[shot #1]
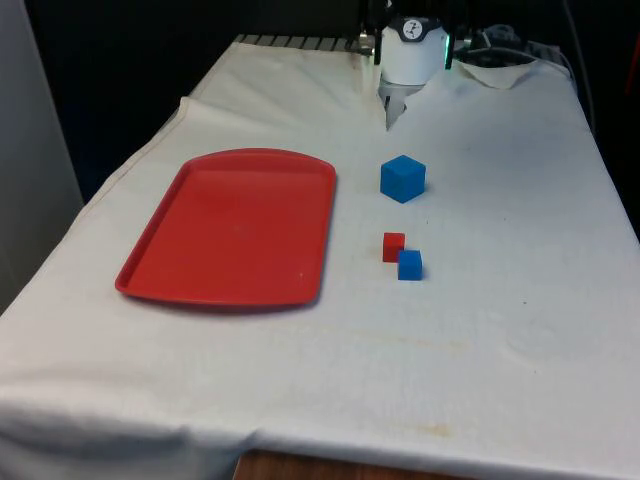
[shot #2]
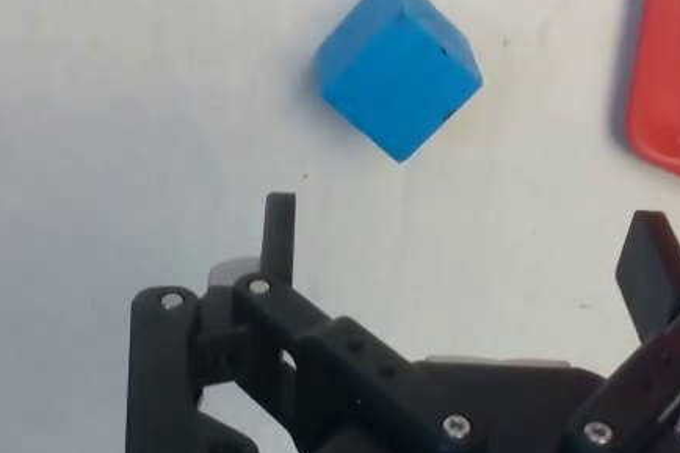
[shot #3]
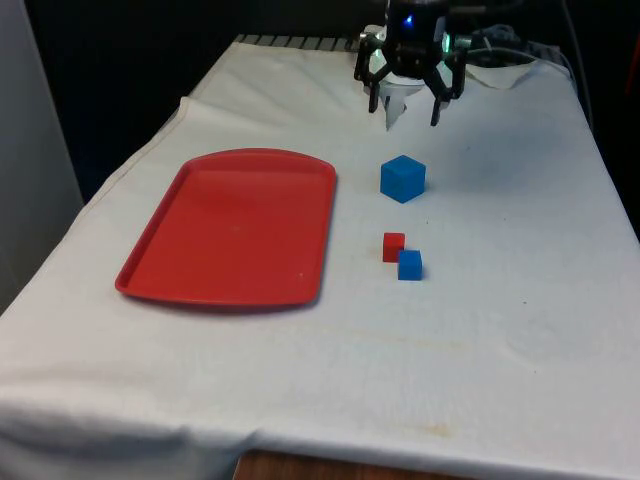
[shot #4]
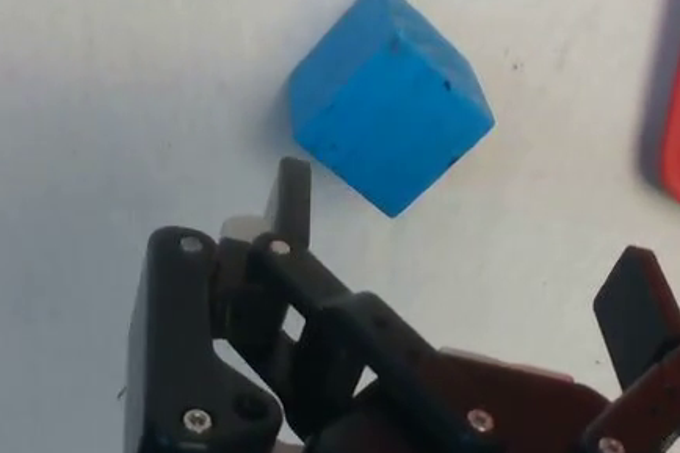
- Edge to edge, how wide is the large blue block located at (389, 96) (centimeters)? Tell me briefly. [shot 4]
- Around 6.9 cm across.
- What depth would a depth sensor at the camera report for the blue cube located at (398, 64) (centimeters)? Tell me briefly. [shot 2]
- Close to 39.8 cm.
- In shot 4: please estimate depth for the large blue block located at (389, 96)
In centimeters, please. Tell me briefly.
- Around 31.7 cm.
